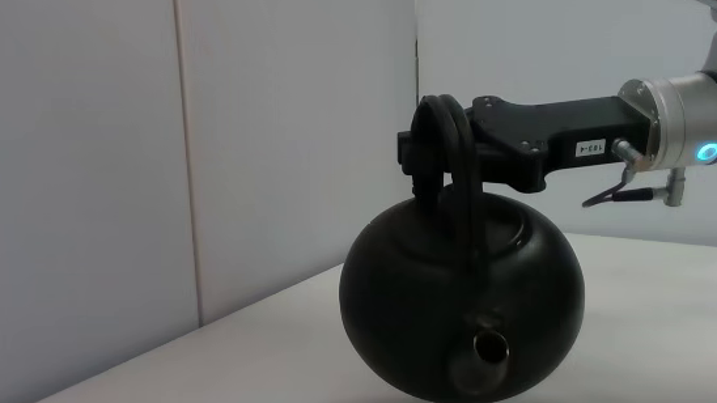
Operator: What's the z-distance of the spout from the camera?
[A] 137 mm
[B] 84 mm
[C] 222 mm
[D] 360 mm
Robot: [D] 360 mm
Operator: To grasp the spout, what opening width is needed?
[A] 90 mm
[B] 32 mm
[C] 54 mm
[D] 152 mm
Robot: [B] 32 mm
